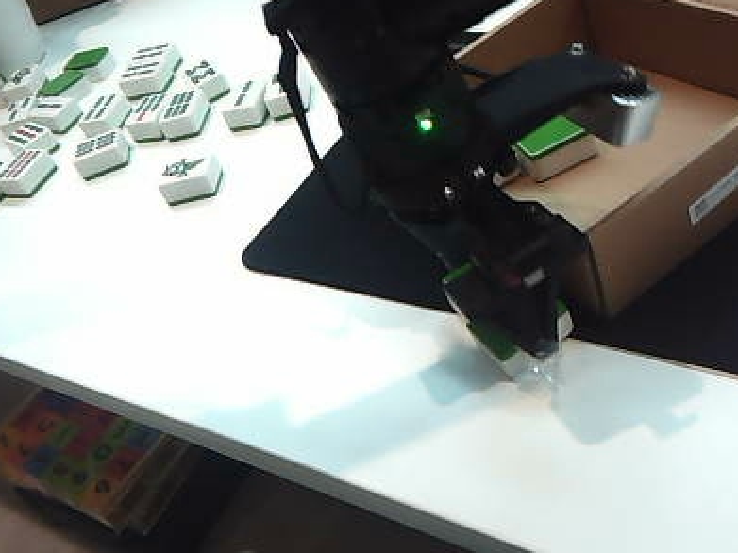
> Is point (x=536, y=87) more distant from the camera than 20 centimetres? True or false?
true
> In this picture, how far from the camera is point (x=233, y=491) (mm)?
around 1462 millimetres
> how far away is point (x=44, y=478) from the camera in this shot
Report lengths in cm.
around 135.6 centimetres
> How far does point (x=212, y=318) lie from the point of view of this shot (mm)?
around 562 millimetres
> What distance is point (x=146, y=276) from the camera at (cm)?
around 62.1 centimetres
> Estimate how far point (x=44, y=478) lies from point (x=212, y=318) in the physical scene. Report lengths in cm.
around 94.1 centimetres
